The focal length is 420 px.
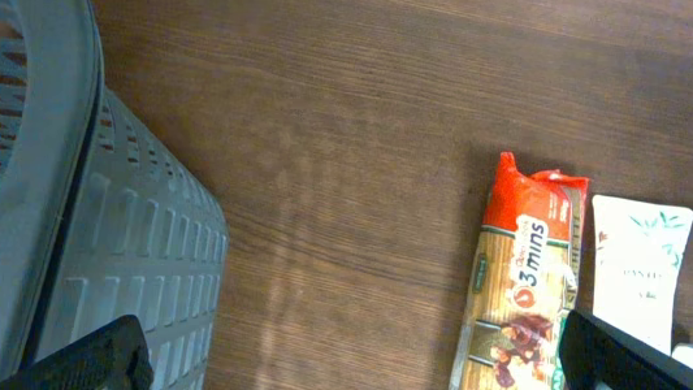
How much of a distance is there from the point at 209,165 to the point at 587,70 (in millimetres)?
374

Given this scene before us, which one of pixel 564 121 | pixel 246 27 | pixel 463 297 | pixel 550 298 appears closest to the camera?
pixel 550 298

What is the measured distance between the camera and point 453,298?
36.4 centimetres

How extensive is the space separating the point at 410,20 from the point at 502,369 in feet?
1.08

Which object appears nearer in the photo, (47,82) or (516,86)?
(47,82)

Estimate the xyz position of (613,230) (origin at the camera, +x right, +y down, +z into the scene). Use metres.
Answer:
(0.226, 0.030, 0.350)

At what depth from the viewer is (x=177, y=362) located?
0.26 metres

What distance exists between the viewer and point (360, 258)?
37.7cm

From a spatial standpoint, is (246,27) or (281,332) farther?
(246,27)

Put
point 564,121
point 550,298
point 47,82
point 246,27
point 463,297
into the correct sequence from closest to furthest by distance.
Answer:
point 47,82
point 550,298
point 463,297
point 564,121
point 246,27

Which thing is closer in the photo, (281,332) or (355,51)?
(281,332)

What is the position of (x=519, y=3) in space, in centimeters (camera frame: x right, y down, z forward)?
(17.5, -19.5, 41.8)

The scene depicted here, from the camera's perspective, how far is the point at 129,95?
0.42 metres

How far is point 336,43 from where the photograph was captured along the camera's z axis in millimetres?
422

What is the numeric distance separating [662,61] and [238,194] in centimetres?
42.7

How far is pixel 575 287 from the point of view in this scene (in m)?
0.33

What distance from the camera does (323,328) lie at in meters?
0.37

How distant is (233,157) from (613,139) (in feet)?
1.17

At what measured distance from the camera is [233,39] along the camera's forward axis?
43.0 cm

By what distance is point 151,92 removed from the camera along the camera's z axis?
16.66 inches

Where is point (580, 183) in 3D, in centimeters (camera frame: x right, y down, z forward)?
(20.1, -1.0, 35.6)

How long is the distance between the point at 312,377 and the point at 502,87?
0.32 meters

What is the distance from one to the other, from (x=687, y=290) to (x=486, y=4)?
321mm
